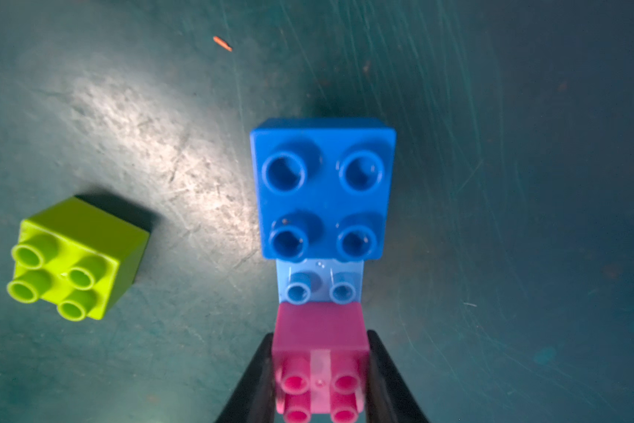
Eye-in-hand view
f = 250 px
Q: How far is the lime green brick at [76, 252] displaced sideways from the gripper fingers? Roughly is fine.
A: Left by 9 centimeters.
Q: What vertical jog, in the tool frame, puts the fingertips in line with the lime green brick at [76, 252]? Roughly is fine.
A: Up by 4 centimeters.
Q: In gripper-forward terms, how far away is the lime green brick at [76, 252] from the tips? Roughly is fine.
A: 1 centimeter.
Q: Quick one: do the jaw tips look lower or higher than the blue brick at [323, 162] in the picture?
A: In the picture, the jaw tips appear lower than the blue brick at [323, 162].
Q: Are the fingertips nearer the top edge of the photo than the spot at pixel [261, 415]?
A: Yes.
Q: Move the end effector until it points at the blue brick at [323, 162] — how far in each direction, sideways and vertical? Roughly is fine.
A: Left by 0 centimeters, then up by 7 centimeters.
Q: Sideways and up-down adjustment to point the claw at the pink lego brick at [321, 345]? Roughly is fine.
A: Left by 0 centimeters, then up by 2 centimeters.
